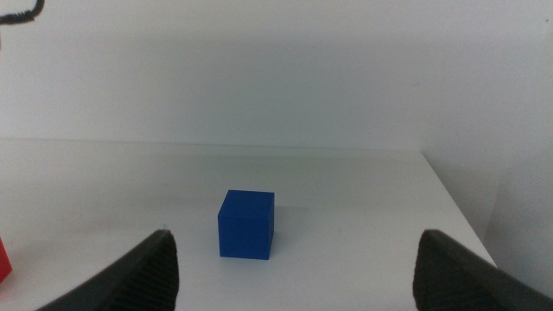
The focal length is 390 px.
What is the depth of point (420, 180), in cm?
55.7
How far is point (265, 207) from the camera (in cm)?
38.8
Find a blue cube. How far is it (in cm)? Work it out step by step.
Pixel: (246, 225)
Edges: (243, 257), (248, 191)
Span in the image = √((248 - 243)² + (257 - 191)²) = 66 px
Physical span ≈ 6.8 cm
Depth = focal length · physical span / span in the image = 390 · 6.8 / 66 = 40.2 cm
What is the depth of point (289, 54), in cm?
60.0
